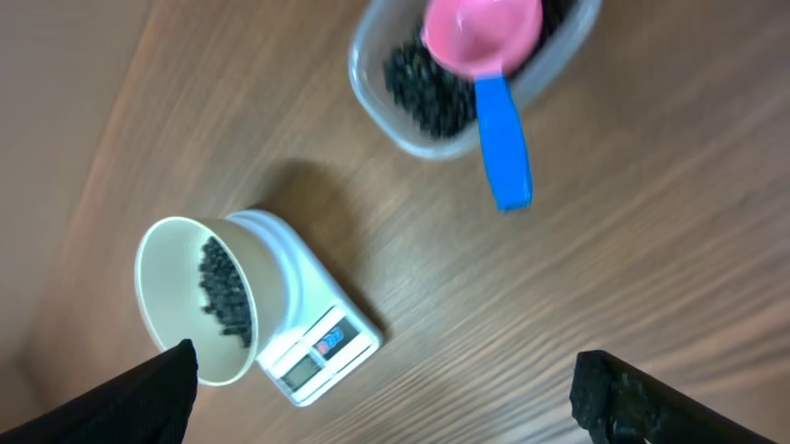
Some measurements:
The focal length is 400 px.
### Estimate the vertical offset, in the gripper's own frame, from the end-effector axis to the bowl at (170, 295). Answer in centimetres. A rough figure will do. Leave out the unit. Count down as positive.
18

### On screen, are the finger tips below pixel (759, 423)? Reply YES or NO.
NO.

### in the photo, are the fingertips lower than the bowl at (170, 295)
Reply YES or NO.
YES.

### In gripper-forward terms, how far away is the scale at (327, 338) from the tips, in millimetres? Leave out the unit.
258

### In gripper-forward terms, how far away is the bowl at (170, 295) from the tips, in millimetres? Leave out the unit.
287

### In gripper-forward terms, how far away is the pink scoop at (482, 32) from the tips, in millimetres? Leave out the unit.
211

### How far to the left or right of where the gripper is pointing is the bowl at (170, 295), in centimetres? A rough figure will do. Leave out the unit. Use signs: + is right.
-24

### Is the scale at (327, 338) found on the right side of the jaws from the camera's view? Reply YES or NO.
NO.

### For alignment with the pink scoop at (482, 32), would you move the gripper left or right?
right

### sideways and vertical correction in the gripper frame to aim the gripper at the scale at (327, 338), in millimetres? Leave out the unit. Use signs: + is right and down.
[-68, 214]

